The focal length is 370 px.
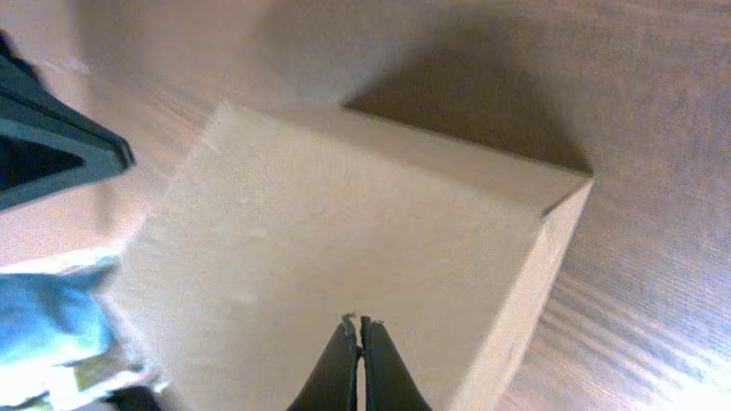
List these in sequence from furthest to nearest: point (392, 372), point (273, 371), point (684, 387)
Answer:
point (684, 387), point (273, 371), point (392, 372)

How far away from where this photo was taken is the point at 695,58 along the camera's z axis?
0.528 ft

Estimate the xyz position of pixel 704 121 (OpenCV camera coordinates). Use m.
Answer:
(0.152, -0.037, 0.163)

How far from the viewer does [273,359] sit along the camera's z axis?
0.157 m

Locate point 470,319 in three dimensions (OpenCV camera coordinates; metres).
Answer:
(0.037, 0.040, 0.128)

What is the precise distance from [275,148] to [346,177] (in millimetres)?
56

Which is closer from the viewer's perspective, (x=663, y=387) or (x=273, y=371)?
(x=273, y=371)

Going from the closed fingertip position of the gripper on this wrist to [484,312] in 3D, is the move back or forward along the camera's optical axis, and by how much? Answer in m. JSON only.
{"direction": "forward", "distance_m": 0.032}

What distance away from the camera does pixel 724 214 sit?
16.5cm

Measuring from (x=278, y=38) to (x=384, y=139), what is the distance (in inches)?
7.39

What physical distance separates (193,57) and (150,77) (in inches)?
5.56

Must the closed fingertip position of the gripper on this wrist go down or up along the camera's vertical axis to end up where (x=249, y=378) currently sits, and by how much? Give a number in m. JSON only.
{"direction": "down", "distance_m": 0.040}

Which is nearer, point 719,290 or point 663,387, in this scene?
point 719,290

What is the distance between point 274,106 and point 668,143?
0.303 metres

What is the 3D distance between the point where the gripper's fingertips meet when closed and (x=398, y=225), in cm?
7.1

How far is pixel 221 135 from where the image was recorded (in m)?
0.235

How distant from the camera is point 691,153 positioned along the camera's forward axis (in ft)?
0.550

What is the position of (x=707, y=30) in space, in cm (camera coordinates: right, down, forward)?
(14.7, -7.4, 15.7)

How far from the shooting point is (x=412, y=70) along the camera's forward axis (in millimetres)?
253

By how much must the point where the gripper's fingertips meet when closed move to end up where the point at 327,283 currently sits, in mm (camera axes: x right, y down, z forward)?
(-15, 0, 67)

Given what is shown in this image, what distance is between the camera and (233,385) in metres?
0.160

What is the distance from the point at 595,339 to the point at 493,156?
0.120 metres

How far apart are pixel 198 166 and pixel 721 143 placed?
269 mm

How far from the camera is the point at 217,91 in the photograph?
421 millimetres

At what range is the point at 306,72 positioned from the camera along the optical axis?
32.0 centimetres

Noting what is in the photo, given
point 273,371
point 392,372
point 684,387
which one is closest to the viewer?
point 392,372
